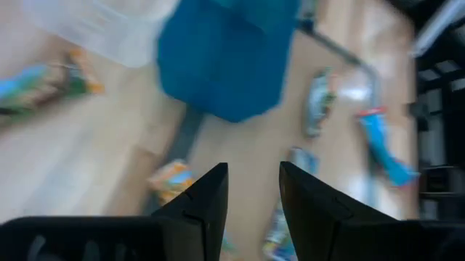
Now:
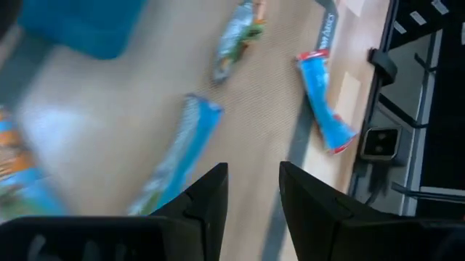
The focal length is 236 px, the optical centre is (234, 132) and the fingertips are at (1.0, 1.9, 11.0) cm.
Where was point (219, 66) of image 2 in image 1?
[315, 124]
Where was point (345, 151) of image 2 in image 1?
[408, 189]
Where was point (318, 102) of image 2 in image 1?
[381, 148]
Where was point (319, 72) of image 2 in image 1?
[379, 125]
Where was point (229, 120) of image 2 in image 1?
[322, 165]
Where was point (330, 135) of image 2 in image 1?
[396, 174]
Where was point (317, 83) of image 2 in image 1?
[378, 133]
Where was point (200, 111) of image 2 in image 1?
[306, 159]
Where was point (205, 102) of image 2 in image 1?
[307, 151]
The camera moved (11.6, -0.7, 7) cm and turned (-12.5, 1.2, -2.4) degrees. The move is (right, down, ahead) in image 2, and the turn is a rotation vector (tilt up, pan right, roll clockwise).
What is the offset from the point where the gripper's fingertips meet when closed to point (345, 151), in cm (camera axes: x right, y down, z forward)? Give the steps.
In image 1: (408, 189)
Lens distortion: small
Corrected for the turn = (408, 189) rotated by (12.5, -1.2, 2.4) degrees = (394, 143)
Disparity in x = 394 - 345 = 49 px
Pixels from centre = 394 - 234 = 160 px
Depth = (focal length * move right - pixels from centre * move ahead) / disparity = (236 * 11.6 - 160 * 7) / 49 = (2737.6 - 1120) / 49 = 1617.6 / 49 = 33.0 cm
Right of the camera = (x - centre x) * depth / focal length = (345 - 234) * 33.0 / 236 = 15.5 cm
Down from the camera = (y - centre y) * depth / focal length = (151 - 132) * 33.0 / 236 = 2.7 cm
From the fingertips = (right, down, depth) - fingertips = (15.5, 2.7, 33.0) - (1.0, 1.9, 11.0) = (14.5, 0.8, 22.0) cm
Would closing now pinch that exact spot? no
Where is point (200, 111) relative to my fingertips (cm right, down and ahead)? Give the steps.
In image 1: (306, 159)
Lens distortion: small
Corrected for the turn = (306, 159) rotated by (12.5, -1.2, 2.4) degrees = (300, 110)
Disparity in x = 300 - 200 = 100 px
Pixels from centre = 300 - 234 = 66 px
Depth = (focal length * move right - pixels from centre * move ahead) / disparity = (236 * 11.6 - 66 * 7) / 100 = (2737.6 - 462) / 100 = 2275.6 / 100 = 22.8 cm
Right of the camera = (x - centre x) * depth / focal length = (200 - 234) * 22.8 / 236 = -3.3 cm
Down from the camera = (y - centre y) * depth / focal length = (111 - 132) * 22.8 / 236 = -2.0 cm
From the fingertips = (right, down, depth) - fingertips = (-3.3, -2.0, 22.8) - (1.0, 1.9, 11.0) = (-4.3, -3.9, 11.8) cm
Would closing now pinch that exact spot? no
